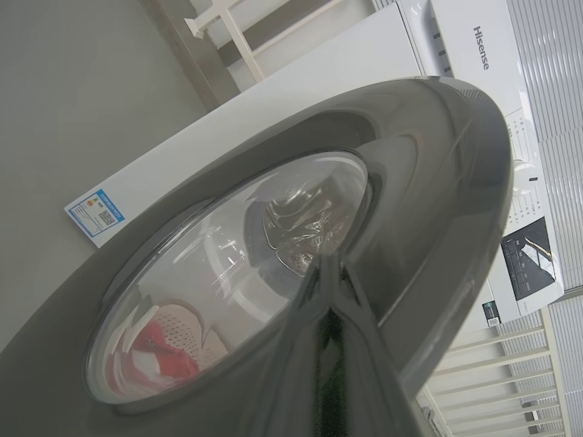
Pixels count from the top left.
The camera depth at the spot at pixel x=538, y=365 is 149 cm.
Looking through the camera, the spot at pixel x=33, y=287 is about 54 cm away.
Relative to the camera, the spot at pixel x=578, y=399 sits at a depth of 158 cm.
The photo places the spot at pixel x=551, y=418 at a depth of 160 cm.
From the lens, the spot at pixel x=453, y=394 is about 172 cm away.
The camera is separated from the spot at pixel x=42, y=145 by 63 cm.
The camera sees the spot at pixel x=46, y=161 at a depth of 63 cm.
